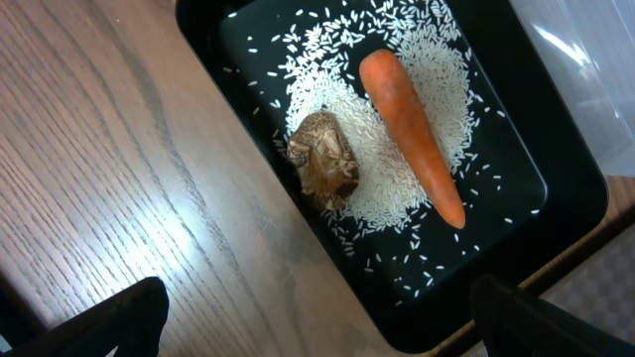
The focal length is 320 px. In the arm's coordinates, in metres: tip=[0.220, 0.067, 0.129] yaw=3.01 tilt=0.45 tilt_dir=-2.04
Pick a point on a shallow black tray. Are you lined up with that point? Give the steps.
Shallow black tray: pixel (552, 183)
Going straight down, the gripper lands at: (288, 218)
Error right in the image ≈ 0.208 m
Error up in the image ≈ 0.024 m
Image right, in the arm's axes = (cos(yaw), sin(yaw)) = (cos(3.01), sin(3.01)) = (-0.991, 0.131)
Image up, in the arm's axes = (-sin(yaw), cos(yaw)) = (-0.131, -0.991)
Move = error right × image right + error up × image up = 0.208 × (-0.991, 0.131) + 0.024 × (-0.131, -0.991) = (-0.209, 0.003) m
Goal = tip + move = (0.220, 0.067) + (-0.209, 0.003) = (0.011, 0.070) m
Length of the move = √((-0.209)² + 0.003²) = 0.209 m
Lined up (within 0.02 m)? 0.209 ≥ 0.02, so no
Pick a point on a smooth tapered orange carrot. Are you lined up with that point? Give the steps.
Smooth tapered orange carrot: pixel (387, 80)
Going straight down, the gripper lands at: (288, 218)
Error right in the image ≈ 0.062 m
Error up in the image ≈ 0.093 m
Image right, in the arm's axes = (cos(yaw), sin(yaw)) = (cos(3.01), sin(3.01)) = (-0.991, 0.131)
Image up, in the arm's axes = (-sin(yaw), cos(yaw)) = (-0.131, -0.991)
Move = error right × image right + error up × image up = 0.062 × (-0.991, 0.131) + 0.093 × (-0.131, -0.991) = (-0.074, -0.084) m
Goal = tip + move = (0.220, 0.067) + (-0.074, -0.084) = (0.146, -0.017) m
Length of the move = √((-0.074)² + (-0.084)²) = 0.112 m
Lined up (within 0.02 m)? 0.112 ≥ 0.02, so no
